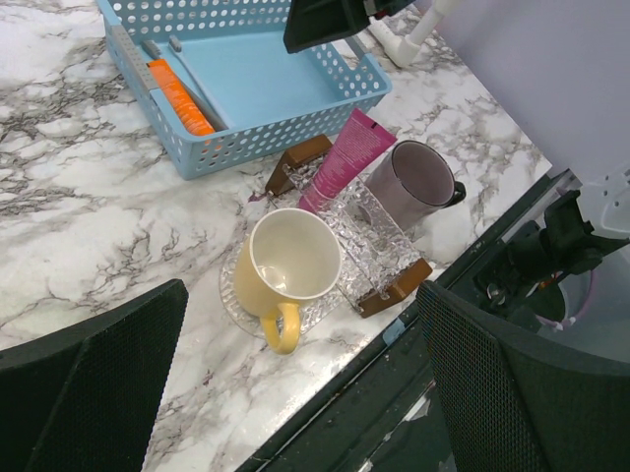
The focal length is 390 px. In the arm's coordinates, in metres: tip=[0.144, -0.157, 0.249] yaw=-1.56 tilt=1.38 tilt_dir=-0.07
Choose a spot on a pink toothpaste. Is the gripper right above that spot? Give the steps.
Pink toothpaste: at (345, 157)
Where the gripper would land: (207, 379)
Offset right in the picture ≈ 0.085 m
Offset up in the picture ≈ 0.185 m
Picture right, in the arm's axes = (cos(yaw), sin(yaw)) = (cos(-1.56), sin(-1.56)) = (0.011, -1.000)
Picture up, in the arm's axes = (-sin(yaw), cos(yaw)) = (1.000, 0.011)
Move = offset right * picture right + offset up * picture up = 0.085 * (0.011, -1.000) + 0.185 * (1.000, 0.011) = (0.186, -0.083) m
Target = tip + move = (0.144, -0.157) + (0.186, -0.083) = (0.330, -0.240) m
Length of the move = sqrt(0.186^2 + (-0.083)^2) = 0.204 m
Lined up (within 0.02 m)? 0.204 >= 0.02, so no
